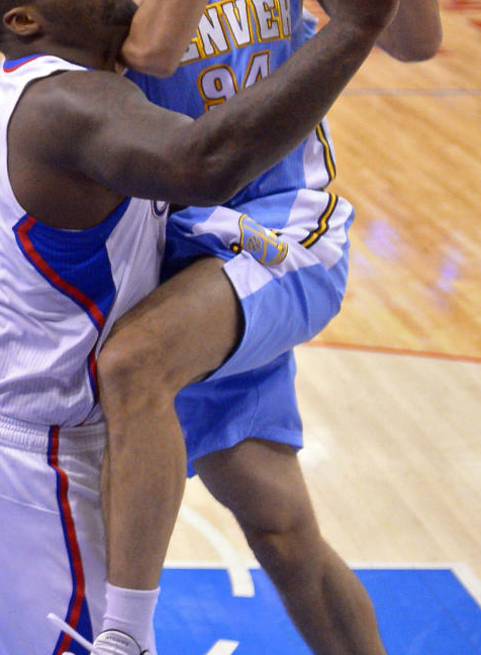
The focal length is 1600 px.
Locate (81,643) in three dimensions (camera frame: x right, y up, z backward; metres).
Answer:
(-0.27, -0.53, -2.69)

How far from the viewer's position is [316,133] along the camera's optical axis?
3275mm

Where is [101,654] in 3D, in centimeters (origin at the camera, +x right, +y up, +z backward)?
(-23, -54, -267)

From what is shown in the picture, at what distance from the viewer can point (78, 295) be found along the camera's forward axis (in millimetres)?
2692

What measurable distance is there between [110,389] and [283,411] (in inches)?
23.9

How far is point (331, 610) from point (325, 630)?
0.14ft

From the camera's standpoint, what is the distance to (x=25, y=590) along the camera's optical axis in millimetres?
2711

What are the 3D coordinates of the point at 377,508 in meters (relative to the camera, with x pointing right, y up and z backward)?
(0.42, -0.55, -4.96)

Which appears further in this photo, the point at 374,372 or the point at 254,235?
the point at 374,372

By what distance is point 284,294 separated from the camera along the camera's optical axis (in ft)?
9.89

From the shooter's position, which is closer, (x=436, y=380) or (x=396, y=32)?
(x=396, y=32)

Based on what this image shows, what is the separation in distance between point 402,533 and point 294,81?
2.68m

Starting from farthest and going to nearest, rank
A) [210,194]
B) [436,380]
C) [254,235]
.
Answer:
1. [436,380]
2. [254,235]
3. [210,194]

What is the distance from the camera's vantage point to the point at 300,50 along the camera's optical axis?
2382 millimetres

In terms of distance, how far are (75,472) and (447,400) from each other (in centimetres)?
311

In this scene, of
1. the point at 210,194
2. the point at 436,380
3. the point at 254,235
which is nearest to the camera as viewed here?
the point at 210,194

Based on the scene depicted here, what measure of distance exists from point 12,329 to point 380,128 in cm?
661

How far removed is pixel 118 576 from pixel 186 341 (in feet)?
1.39

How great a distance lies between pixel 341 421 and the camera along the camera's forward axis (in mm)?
5520

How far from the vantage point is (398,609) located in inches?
173

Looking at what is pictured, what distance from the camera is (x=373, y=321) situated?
6.41 m

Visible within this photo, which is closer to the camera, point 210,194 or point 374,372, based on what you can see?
point 210,194

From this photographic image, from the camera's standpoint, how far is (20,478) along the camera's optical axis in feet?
8.91
